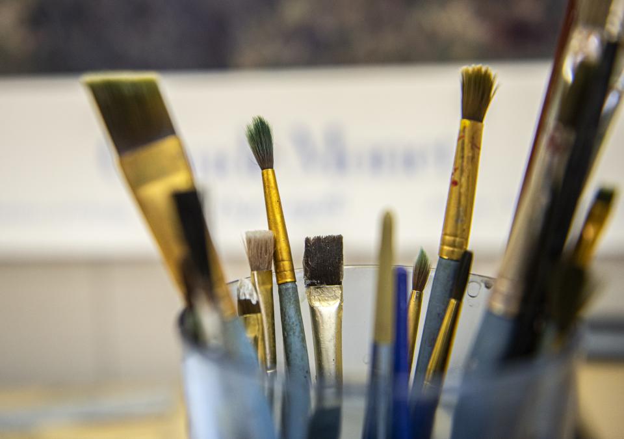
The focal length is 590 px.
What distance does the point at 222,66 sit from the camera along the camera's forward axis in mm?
549

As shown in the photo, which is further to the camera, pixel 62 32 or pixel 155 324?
pixel 155 324

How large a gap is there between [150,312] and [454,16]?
0.42 meters

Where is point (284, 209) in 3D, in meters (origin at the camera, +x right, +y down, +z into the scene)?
(-0.03, -0.01, 0.57)

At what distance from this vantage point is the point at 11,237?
1.89 feet

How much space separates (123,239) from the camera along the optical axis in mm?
580

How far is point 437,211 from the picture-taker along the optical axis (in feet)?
1.86

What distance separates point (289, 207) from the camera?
566 millimetres

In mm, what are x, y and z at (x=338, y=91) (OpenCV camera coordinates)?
(25, -119, 549)

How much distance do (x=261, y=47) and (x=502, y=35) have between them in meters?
0.22

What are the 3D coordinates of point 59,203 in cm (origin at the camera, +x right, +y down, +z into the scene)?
(-24, -1, 56)

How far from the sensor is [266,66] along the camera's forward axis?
0.55m

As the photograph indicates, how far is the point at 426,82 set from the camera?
0.55 m

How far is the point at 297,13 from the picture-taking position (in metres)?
0.54

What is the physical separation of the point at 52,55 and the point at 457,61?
376 millimetres

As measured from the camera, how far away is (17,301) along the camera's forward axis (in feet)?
1.99

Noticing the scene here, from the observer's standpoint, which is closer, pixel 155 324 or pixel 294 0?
pixel 294 0

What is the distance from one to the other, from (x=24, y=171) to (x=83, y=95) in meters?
0.09

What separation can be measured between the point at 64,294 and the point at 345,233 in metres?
0.30

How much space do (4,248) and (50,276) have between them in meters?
0.05
